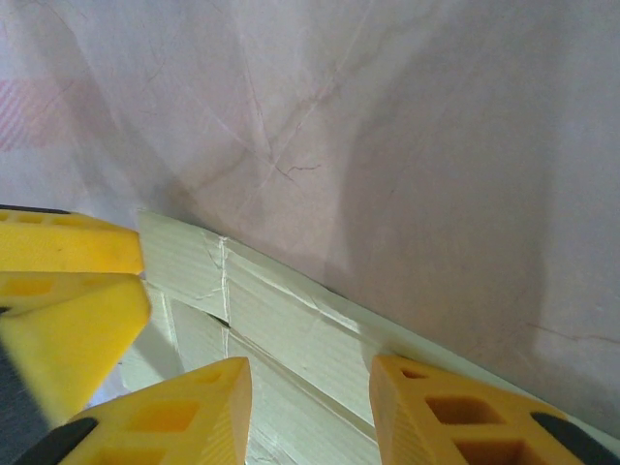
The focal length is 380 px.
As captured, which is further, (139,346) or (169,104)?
(139,346)

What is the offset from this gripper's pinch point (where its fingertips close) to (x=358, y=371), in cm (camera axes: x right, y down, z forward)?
(1.2, 0.1, 0.6)

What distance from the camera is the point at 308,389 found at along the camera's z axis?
0.12 meters

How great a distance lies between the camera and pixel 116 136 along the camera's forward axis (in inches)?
6.05

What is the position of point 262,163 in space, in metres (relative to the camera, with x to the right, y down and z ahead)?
(-0.011, -0.018, 0.098)

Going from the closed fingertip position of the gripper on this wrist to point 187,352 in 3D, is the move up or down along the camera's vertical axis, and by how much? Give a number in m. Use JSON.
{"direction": "down", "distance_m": 0.020}

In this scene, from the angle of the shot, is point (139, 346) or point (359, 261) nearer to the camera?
point (359, 261)

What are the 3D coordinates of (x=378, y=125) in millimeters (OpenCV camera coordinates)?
(14, -21, 72)

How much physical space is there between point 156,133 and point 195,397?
0.09m

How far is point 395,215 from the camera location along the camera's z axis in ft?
0.25

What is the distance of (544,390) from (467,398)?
0.043 ft

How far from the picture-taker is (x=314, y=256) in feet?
0.32

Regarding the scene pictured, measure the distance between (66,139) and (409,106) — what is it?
198 mm

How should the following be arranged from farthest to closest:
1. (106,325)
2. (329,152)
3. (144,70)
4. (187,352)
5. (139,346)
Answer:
(139,346) > (187,352) > (144,70) > (106,325) > (329,152)

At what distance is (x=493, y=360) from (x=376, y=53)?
0.199ft

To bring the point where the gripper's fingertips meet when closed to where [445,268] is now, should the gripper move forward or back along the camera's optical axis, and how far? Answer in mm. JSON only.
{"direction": "back", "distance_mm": 21}

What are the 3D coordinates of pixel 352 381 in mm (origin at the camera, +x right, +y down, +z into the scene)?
(12, 39, 102)

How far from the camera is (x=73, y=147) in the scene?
0.639 feet

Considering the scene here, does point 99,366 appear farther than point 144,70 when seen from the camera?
No

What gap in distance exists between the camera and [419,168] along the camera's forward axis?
6.9cm

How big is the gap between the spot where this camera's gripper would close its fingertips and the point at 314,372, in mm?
21

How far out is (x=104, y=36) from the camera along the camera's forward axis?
134 mm

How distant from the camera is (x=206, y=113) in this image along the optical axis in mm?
107

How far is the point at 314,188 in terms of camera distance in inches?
3.48

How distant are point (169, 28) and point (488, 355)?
11.5 cm

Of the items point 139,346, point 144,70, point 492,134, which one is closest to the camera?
point 492,134

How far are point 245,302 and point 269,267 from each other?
22mm
